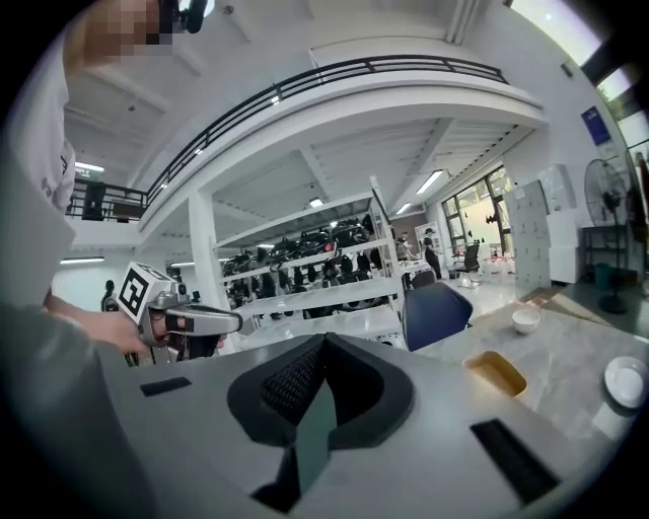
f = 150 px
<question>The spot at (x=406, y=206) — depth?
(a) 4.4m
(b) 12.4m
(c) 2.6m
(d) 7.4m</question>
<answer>(a)</answer>
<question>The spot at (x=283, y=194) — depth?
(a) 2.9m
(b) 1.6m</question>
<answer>(a)</answer>
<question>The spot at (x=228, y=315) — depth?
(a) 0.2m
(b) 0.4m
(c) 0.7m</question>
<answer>(a)</answer>
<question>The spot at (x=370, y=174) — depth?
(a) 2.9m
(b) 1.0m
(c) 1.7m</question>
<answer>(a)</answer>
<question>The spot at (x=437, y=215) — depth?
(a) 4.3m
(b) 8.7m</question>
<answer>(a)</answer>
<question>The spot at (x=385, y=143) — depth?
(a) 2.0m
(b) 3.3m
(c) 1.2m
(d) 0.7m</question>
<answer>(a)</answer>
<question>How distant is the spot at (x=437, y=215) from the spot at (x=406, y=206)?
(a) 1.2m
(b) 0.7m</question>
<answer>(a)</answer>
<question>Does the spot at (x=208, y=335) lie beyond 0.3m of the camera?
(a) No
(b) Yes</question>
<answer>(a)</answer>
